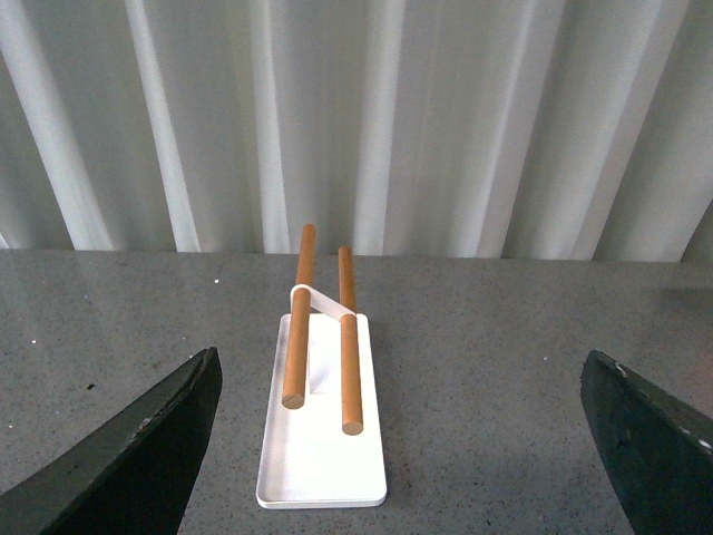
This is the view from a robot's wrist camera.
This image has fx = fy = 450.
depth gap the spot at pixel x=96, y=140 vs the spot at pixel x=90, y=352 (cm): 11.5
range to the spot at pixel x=165, y=107 (cm): 56.3
lens-to-spot at pixel x=194, y=272 distance (cm): 65.7
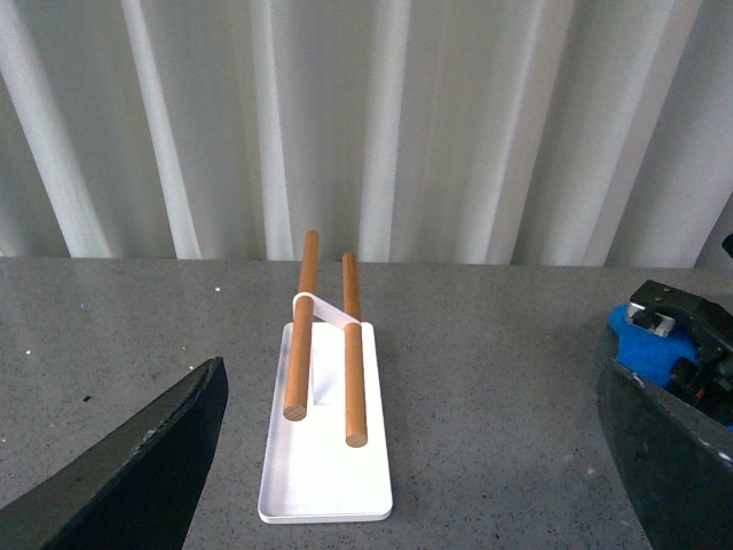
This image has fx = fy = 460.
depth gap the spot at pixel x=698, y=122 vs the spot at pixel x=542, y=476 (cm): 23.1
range to the spot at pixel x=131, y=245 (cm): 71.9
lens-to-spot at pixel x=233, y=39 distance (cm): 56.5
